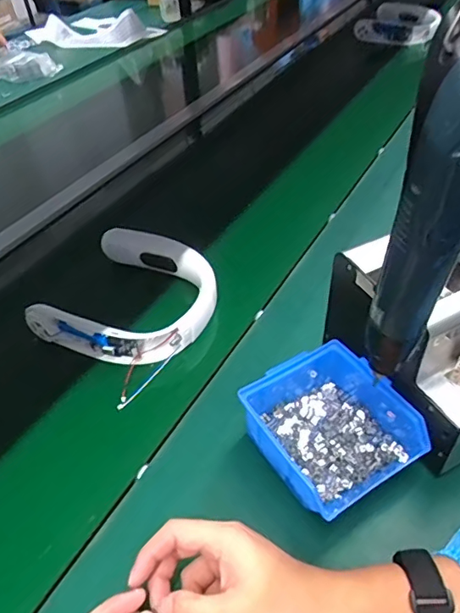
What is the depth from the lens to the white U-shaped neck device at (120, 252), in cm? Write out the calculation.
Edge pixels: (24, 310), (214, 310)
Actual size across the line of sight ≈ 23.5 cm
Size in the image = 214 - 24 = 190 px
Focal length ≈ 510 px
Depth = focal length * actual size / size in the image = 510 * 23.5 / 190 = 63.1 cm
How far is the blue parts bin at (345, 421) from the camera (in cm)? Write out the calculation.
Edge pixels: (288, 360), (378, 486)
Actual size across the line of sight ≈ 14.4 cm
Size in the image = sqrt((378 - 288)^2 + (486 - 360)^2) = 155 px
Depth = focal length * actual size / size in the image = 510 * 14.4 / 155 = 47.4 cm
